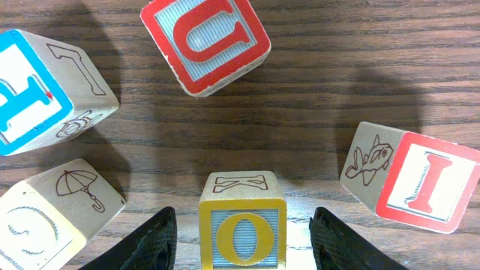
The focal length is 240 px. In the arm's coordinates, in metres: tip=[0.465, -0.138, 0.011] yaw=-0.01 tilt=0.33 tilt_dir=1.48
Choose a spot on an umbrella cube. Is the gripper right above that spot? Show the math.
Umbrella cube: pixel (61, 205)
Where the gripper would land: (239, 221)
Gap right in the image ≈ -0.061 m
Gap up in the image ≈ 0.010 m
Image right, in the arm's axes = (cos(yaw), sin(yaw)) = (cos(-0.01), sin(-0.01)) = (1.000, -0.010)
Image up, in the arm's axes = (-sin(yaw), cos(yaw)) = (0.010, 1.000)
Move = gap right × image right + gap up × image up = -0.061 × (1.000, -0.010) + 0.010 × (0.010, 1.000) = (-0.061, 0.011) m
New position = tip + move = (0.465, -0.138) + (-0.061, 0.011) = (0.404, -0.127) m
Length of the move = √((-0.061)² + 0.011²) = 0.062 m
Lined up (within 0.02 m)? 0.062 ≥ 0.02, so no
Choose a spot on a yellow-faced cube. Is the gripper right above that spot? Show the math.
Yellow-faced cube: pixel (242, 208)
Where the gripper would land: (239, 221)
Gap right in the image ≈ 0.001 m
Gap up in the image ≈ 0.011 m
Image right, in the arm's axes = (cos(yaw), sin(yaw)) = (cos(-0.01), sin(-0.01)) = (1.000, -0.010)
Image up, in the arm's axes = (-sin(yaw), cos(yaw)) = (0.010, 1.000)
Move = gap right × image right + gap up × image up = 0.001 × (1.000, -0.010) + 0.011 × (0.010, 1.000) = (0.001, 0.011) m
New position = tip + move = (0.465, -0.138) + (0.001, 0.011) = (0.466, -0.127) m
Length of the move = √(0.001² + 0.011²) = 0.011 m
Lined up (within 0.02 m)? 0.011 < 0.02, so yes
